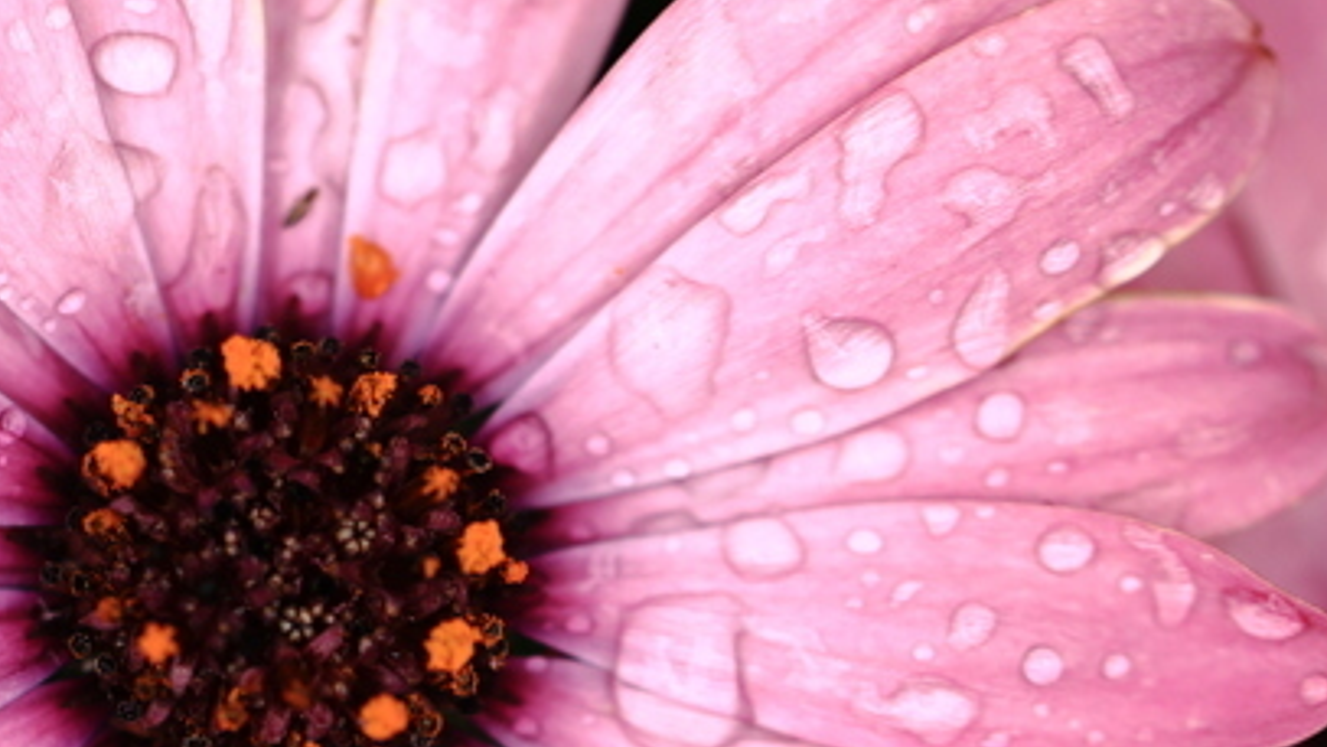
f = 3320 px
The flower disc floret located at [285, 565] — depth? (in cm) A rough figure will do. 9
